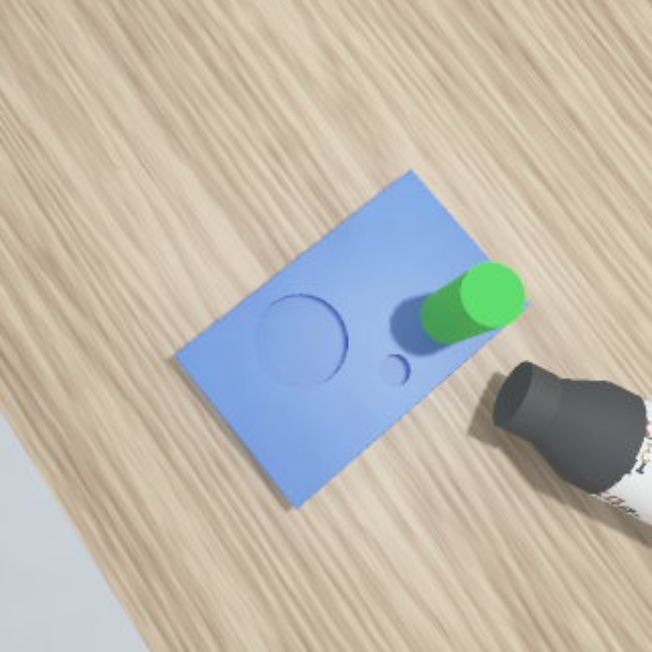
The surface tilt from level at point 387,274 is 0°.
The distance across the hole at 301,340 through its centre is 4 centimeters.
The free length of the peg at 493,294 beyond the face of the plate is 5 centimeters.
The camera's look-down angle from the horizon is 79°.
